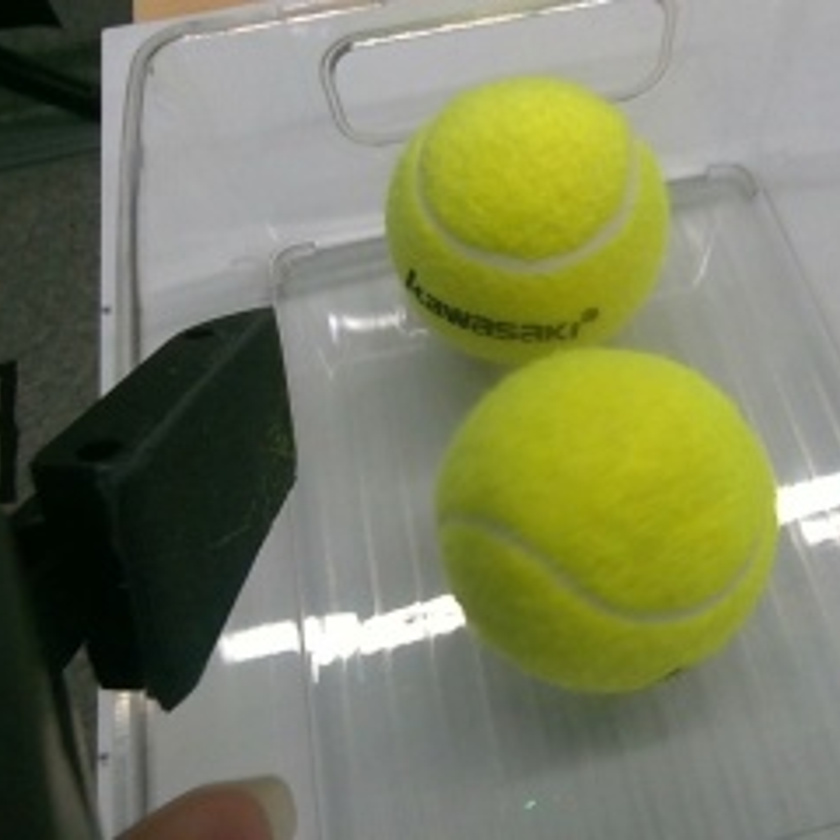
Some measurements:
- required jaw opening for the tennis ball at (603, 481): 0.061 m
